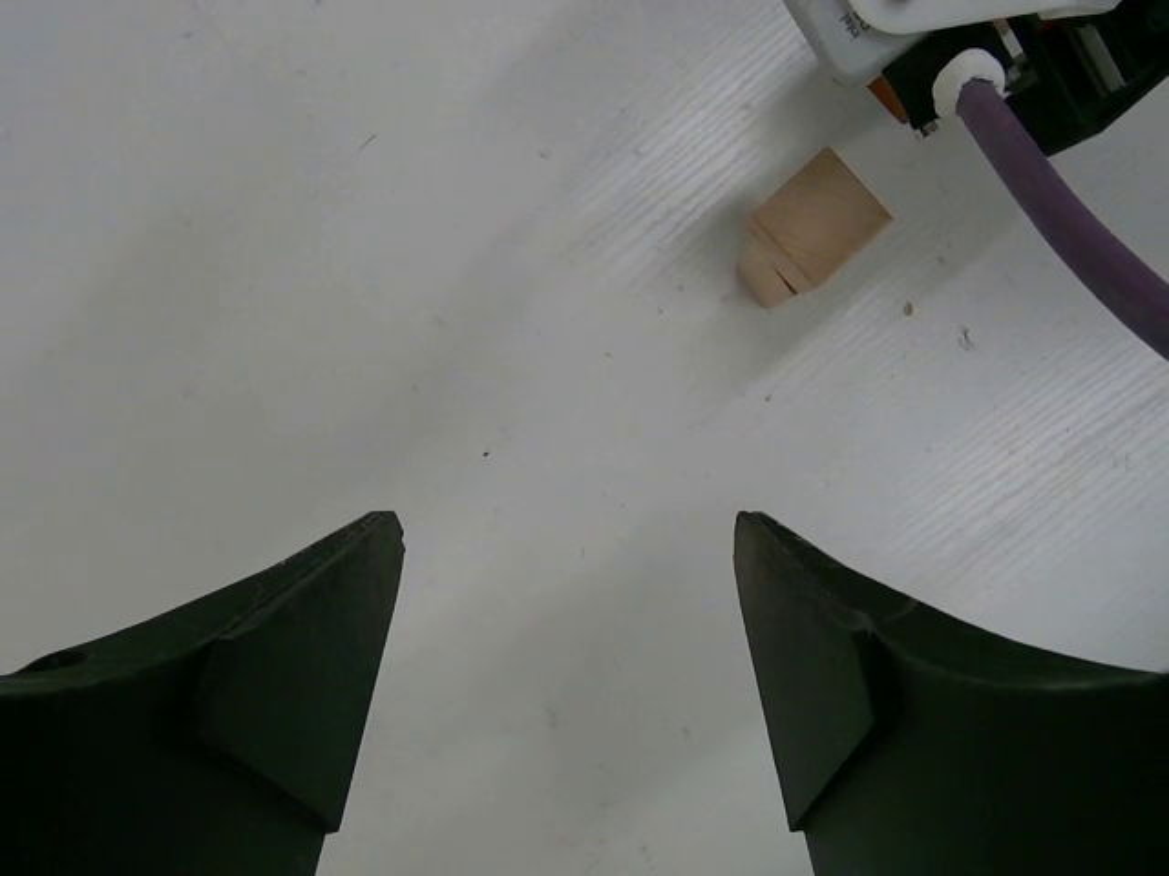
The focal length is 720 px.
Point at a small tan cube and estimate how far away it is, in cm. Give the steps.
Location: (822, 218)
Edges: (771, 199), (836, 270)
Size in the image = sqrt((836 - 771)^2 + (270 - 199)^2) = 96 px
Real size ≈ 2.9 cm
Depth = focal length * real size / size in the image = 720 * 2.9 / 96 = 21.8 cm
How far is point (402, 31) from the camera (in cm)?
31.7
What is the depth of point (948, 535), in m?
0.319
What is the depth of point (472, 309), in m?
0.329
